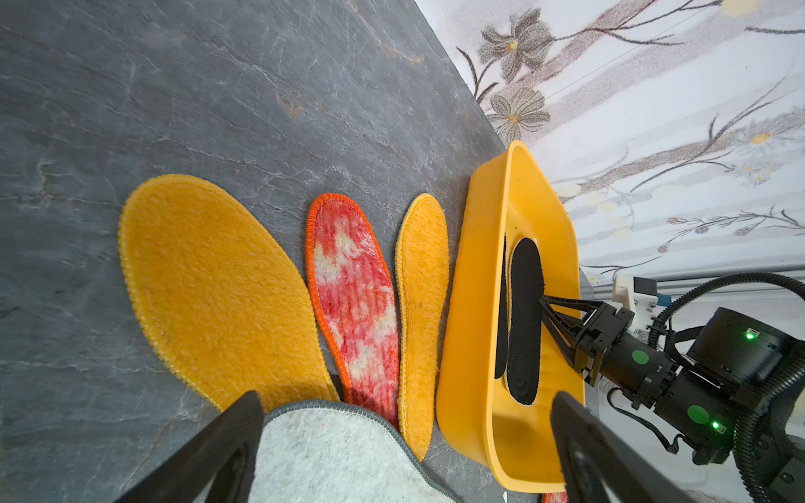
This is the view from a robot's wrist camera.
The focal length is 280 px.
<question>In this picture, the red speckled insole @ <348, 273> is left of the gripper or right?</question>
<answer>For the red speckled insole @ <348, 273>, it's left.</answer>
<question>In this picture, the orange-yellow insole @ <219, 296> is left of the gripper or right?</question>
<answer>For the orange-yellow insole @ <219, 296>, it's left.</answer>
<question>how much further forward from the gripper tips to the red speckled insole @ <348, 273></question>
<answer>I'd say 12.6 centimetres.</answer>
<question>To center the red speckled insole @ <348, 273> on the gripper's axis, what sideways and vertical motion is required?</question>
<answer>The gripper should go 4.8 centimetres to the left and 2.8 centimetres down.</answer>
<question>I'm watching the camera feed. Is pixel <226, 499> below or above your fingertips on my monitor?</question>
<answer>Pixel <226, 499> appears below the fingertips in the photo.</answer>
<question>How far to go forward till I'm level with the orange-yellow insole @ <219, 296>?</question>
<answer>It's 6.7 centimetres.</answer>
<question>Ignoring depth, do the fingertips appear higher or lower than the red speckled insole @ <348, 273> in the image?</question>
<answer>In the image, the fingertips appear lower than the red speckled insole @ <348, 273>.</answer>
